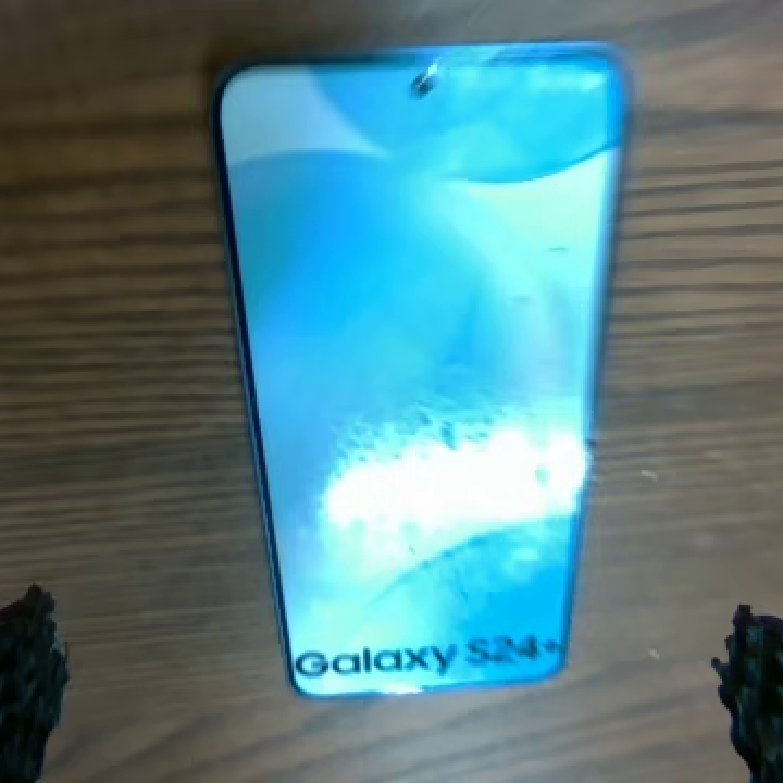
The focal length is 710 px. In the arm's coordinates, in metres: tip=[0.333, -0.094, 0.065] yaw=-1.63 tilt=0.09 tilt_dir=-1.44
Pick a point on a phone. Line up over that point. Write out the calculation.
Phone: pixel (420, 164)
Where the gripper would land: (370, 428)
Offset right in the picture ≈ 0.009 m
Offset up in the picture ≈ 0.055 m
Picture right, in the arm's axes = (cos(yaw), sin(yaw)) = (cos(-1.63), sin(-1.63)) = (-0.059, -0.998)
Picture up, in the arm's axes = (-sin(yaw), cos(yaw)) = (0.998, -0.059)
Move = offset right · picture right + offset up · picture up = 0.009 · (-0.059, -0.998) + 0.055 · (0.998, -0.059) = (0.054, -0.012) m
Target = tip + move = (0.333, -0.094) + (0.054, -0.012) = (0.387, -0.106) m
Distance to move = √(0.054² + (-0.012)²) = 0.055 m
Already lined up (within 0.02 m)? 0.055 ≥ 0.02, so no
